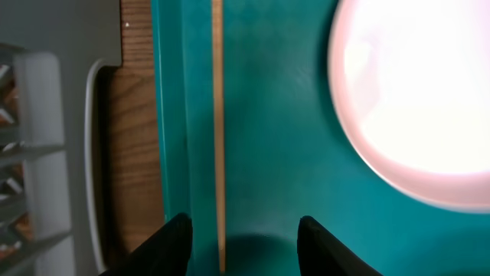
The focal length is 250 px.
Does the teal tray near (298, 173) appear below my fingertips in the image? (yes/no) no
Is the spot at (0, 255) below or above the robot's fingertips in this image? below
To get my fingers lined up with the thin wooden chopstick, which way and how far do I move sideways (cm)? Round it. 2 centimeters to the left
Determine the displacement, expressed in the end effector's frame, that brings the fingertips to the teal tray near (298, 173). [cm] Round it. 4 centimeters to the right / 3 centimeters down / 8 centimeters forward
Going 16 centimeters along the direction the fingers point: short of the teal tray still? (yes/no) no
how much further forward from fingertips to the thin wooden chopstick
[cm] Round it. around 9 centimeters
